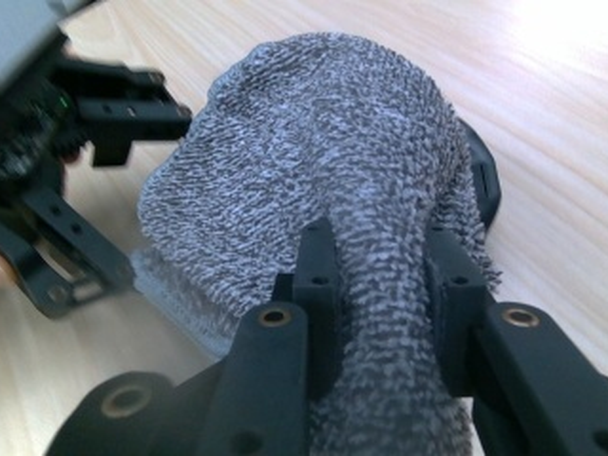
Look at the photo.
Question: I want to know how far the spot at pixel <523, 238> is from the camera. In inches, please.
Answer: 7.0 inches

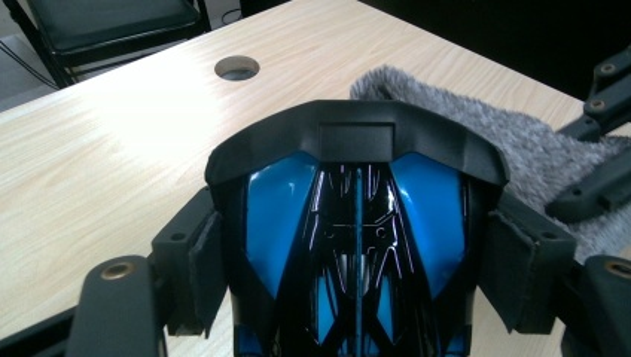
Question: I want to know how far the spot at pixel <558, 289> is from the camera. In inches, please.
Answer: 2.4 inches

